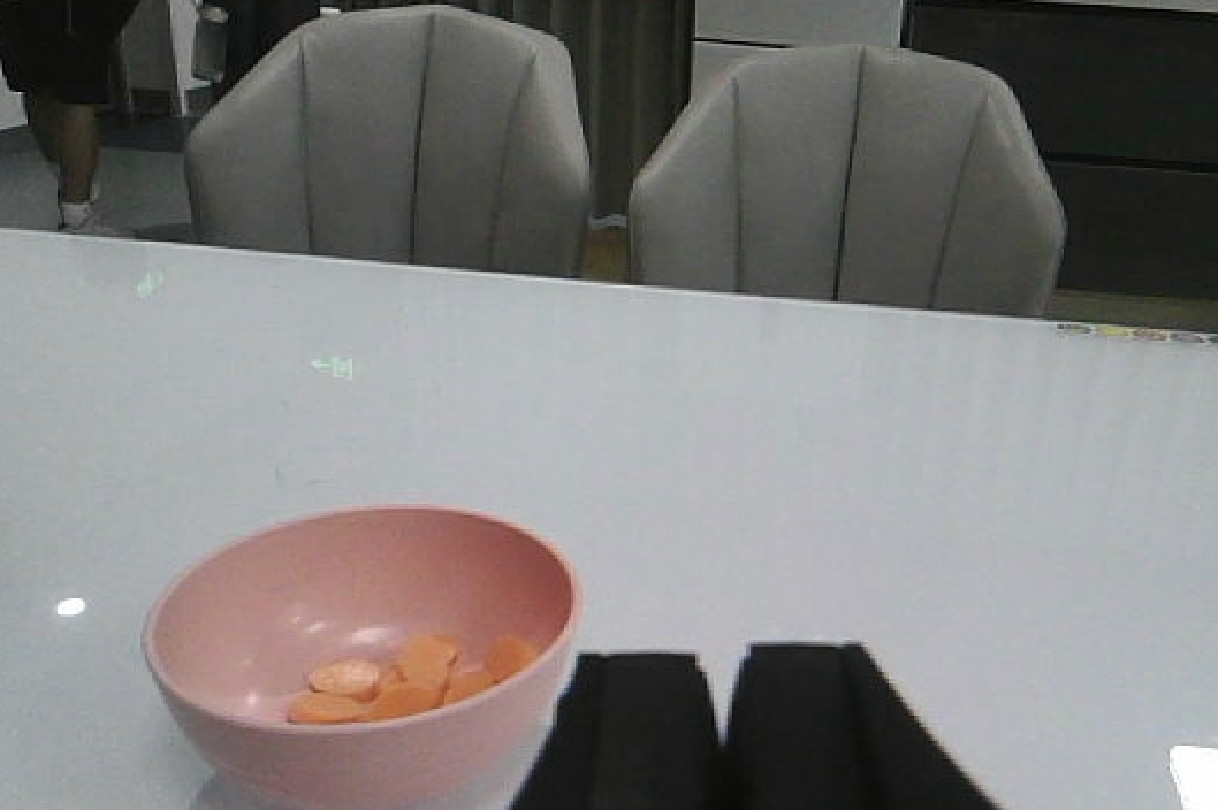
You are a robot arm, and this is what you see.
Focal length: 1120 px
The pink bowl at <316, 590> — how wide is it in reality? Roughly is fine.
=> 5 inches
